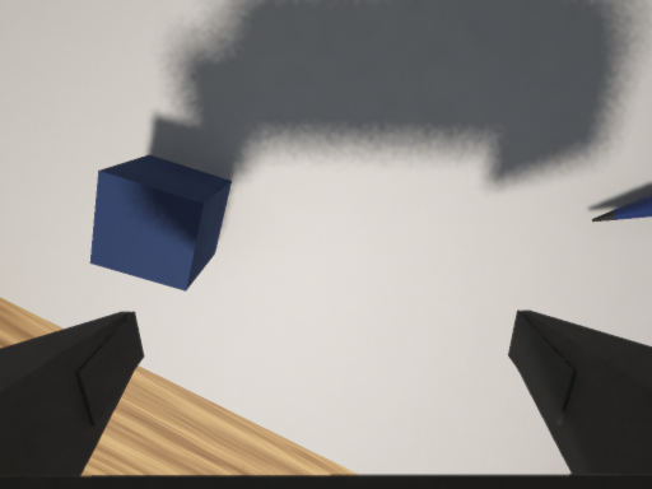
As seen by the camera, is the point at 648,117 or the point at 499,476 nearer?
the point at 499,476

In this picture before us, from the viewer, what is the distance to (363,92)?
15.7 cm

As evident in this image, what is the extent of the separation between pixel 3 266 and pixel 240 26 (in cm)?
17.1

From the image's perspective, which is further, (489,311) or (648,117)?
(489,311)

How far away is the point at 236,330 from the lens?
0.668ft

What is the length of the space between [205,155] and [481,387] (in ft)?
0.632

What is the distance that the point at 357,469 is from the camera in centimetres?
24.0

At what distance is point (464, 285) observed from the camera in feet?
0.620

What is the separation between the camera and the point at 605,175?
0.546 feet

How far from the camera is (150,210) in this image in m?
0.139

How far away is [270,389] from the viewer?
0.218m

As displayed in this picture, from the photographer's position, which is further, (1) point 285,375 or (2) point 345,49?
(1) point 285,375

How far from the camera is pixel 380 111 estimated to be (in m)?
0.160

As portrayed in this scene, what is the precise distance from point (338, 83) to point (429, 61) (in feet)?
0.125

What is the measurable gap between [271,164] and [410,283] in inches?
3.53

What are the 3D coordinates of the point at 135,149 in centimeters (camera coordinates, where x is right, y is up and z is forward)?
(-8.6, 4.3, 16.9)

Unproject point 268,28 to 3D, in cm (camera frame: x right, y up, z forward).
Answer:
(-2.3, 8.6, 14.9)
